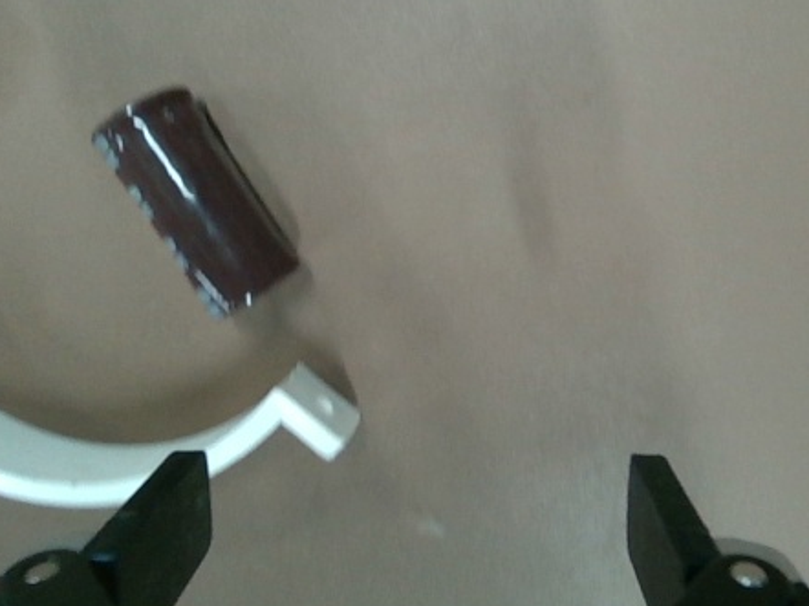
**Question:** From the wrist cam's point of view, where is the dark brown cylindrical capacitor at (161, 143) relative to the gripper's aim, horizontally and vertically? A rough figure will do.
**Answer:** Adjust 3 in left and 3 in up.

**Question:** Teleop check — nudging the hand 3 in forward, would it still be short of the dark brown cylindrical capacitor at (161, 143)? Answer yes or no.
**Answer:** No.

